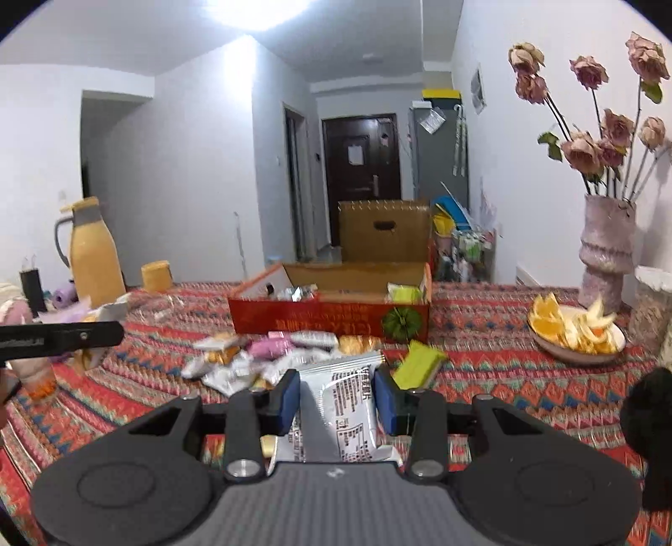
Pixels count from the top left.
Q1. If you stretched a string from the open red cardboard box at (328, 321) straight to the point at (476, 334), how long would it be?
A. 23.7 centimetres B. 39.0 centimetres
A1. A.

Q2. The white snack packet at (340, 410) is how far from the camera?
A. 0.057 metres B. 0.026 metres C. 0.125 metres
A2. C.

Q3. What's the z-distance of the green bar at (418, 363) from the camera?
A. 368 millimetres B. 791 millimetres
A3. A.

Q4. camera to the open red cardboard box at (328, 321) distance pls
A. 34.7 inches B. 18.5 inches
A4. B.

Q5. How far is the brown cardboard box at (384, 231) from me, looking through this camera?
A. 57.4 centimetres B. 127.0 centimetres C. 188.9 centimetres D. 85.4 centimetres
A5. B.

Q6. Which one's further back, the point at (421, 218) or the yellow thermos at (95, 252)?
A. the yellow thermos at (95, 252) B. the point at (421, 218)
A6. B.

